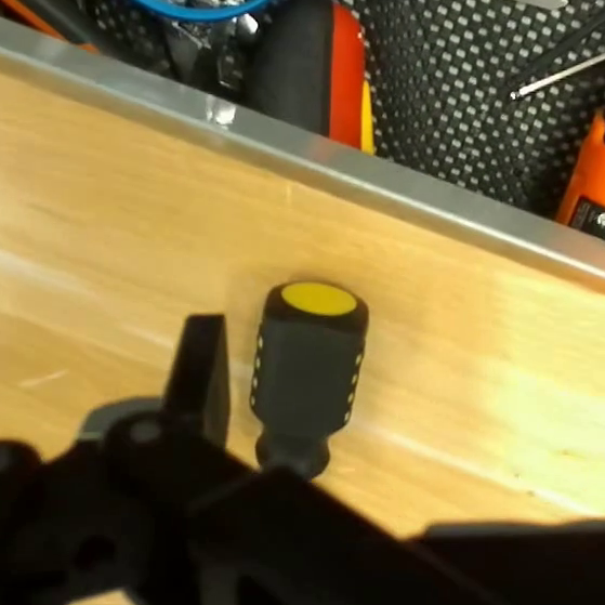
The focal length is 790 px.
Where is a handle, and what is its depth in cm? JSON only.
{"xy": [310, 371], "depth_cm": 23.5}
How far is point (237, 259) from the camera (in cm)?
25.4
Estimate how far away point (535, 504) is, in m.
0.284
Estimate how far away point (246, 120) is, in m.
0.275
